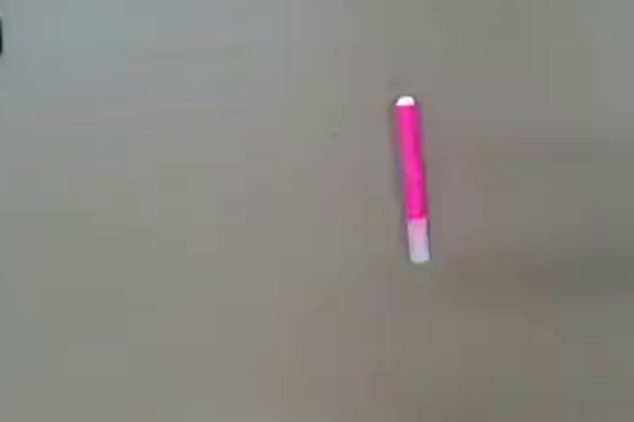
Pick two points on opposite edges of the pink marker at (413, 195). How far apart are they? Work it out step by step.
Actual span ~ 13.5 cm
Edge pixels: (405, 96), (420, 263)
Span in pixels = sqrt((420 - 405)**2 + (263 - 96)**2) = 168 px
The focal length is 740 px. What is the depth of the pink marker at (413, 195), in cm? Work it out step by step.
Depth = focal length * actual span / span in pixels = 740 * 13.5 / 168 = 59.5 cm
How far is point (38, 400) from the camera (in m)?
0.631
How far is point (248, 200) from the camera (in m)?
0.596
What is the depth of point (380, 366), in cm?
62.6
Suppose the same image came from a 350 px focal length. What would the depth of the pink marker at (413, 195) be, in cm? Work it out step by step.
Depth = focal length * actual span / span in pixels = 350 * 13.5 / 168 = 28.1 cm
